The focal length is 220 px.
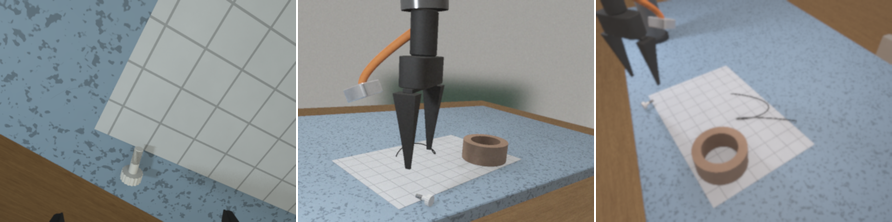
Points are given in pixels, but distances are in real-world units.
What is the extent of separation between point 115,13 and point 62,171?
1.154 meters

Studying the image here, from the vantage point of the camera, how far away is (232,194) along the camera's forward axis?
226 millimetres

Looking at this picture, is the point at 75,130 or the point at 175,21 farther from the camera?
the point at 75,130

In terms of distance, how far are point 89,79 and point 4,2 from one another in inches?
2.91

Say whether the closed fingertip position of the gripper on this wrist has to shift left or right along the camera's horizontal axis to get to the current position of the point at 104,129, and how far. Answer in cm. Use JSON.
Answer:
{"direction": "left", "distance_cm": 3.5}

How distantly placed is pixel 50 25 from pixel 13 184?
1283mm

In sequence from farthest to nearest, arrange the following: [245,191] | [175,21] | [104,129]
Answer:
[245,191]
[104,129]
[175,21]

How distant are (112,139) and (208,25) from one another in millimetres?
120

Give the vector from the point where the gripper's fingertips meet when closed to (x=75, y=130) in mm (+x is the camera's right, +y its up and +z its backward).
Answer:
(-59, 42, -65)

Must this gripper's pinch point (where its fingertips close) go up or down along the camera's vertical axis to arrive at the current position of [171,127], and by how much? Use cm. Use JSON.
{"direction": "up", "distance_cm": 4.5}

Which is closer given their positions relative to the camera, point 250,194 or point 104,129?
point 104,129

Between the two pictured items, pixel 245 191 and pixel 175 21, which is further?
pixel 245 191

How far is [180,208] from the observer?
0.230m

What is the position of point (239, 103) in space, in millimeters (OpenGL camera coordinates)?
(77, 7, -186)

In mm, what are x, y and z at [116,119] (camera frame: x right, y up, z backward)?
(-27, -8, -186)

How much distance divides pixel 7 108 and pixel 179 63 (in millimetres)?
141

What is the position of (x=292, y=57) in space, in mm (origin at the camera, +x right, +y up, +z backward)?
(113, 42, -173)

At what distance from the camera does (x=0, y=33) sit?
0.156 m

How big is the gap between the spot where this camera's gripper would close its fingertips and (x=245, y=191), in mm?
144

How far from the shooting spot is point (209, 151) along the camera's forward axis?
0.203 metres

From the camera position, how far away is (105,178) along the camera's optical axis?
0.210 metres

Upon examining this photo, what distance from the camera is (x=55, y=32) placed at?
0.158 meters

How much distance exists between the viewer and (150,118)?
0.187 m

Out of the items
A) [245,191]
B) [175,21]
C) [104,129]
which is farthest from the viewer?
[245,191]

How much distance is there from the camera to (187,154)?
203 mm

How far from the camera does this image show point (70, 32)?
159mm
